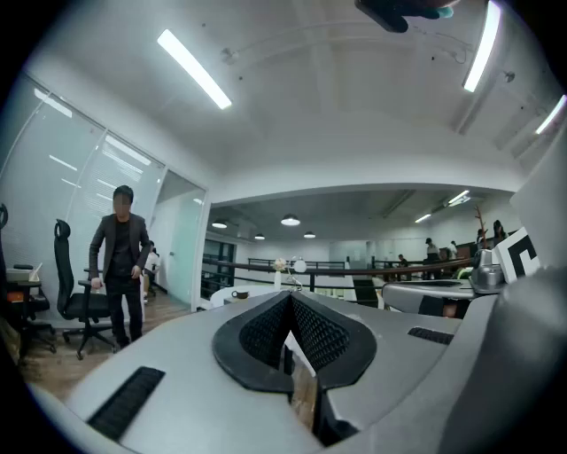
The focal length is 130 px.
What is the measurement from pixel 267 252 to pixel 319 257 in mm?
2716

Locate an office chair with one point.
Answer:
(79, 307)

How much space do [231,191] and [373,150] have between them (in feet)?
8.48

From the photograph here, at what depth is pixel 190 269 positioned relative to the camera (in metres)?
2.04

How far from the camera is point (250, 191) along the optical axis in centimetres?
229.0

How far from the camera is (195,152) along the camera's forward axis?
6.579ft

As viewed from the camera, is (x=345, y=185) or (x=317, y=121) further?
(x=317, y=121)

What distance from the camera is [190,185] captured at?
6.834ft

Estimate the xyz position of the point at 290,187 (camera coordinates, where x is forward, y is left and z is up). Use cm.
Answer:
(204.1, -6.0, 59.4)

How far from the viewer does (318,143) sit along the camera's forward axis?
2.06 metres

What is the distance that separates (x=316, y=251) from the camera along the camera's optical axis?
255.17 inches

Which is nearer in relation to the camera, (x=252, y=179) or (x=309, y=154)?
(x=309, y=154)

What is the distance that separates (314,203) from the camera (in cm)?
499.1

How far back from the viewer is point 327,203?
16.203 ft

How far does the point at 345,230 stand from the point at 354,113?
5.12 m

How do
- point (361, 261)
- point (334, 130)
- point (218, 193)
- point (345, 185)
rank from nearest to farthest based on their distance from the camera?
point (345, 185) < point (334, 130) < point (218, 193) < point (361, 261)

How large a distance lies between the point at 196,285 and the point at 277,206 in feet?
13.34

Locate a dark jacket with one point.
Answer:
[97,241]

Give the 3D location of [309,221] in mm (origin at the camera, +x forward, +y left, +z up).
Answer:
(6612, -1170, 209)

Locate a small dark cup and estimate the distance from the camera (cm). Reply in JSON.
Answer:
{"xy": [238, 293], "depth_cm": 89.3}
